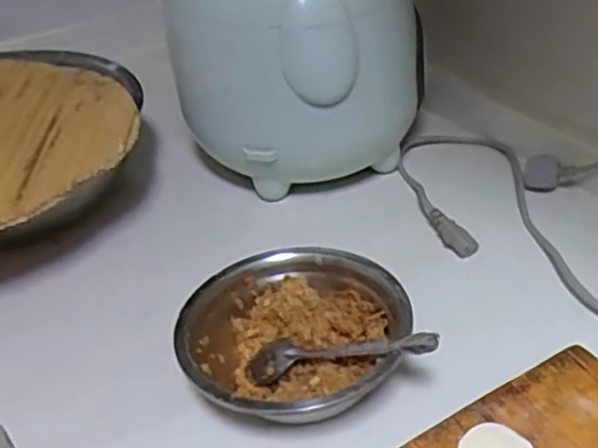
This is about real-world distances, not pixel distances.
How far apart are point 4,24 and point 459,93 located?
62.5cm

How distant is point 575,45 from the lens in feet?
4.081

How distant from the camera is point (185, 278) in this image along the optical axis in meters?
0.668

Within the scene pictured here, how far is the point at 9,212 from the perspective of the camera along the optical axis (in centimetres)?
59.3

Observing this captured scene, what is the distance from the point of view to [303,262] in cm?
57.6

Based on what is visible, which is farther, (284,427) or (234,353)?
(234,353)

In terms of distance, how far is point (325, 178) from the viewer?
0.751 meters

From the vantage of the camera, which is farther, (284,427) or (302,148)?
(302,148)

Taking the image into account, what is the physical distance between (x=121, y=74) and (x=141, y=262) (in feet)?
0.762

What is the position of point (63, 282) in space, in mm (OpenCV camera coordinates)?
(-220, 62, 692)

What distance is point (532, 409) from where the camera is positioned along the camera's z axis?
0.455 m

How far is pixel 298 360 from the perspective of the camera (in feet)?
1.698

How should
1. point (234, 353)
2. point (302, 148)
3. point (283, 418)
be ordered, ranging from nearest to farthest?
point (283, 418) → point (234, 353) → point (302, 148)

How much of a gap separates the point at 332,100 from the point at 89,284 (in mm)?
293

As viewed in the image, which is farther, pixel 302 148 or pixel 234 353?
pixel 302 148

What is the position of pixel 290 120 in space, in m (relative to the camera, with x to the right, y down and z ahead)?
(-0.003, -0.095, 0.680)

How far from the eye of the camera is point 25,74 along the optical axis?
82.1 cm

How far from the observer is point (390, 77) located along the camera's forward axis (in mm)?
687

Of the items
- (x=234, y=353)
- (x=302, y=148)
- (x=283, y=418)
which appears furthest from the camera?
(x=302, y=148)

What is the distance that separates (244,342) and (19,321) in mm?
227

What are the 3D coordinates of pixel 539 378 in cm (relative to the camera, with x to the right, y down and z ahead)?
(18.3, 11.7, 47.7)

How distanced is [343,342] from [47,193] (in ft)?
0.919

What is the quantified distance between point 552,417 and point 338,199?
15.24 inches
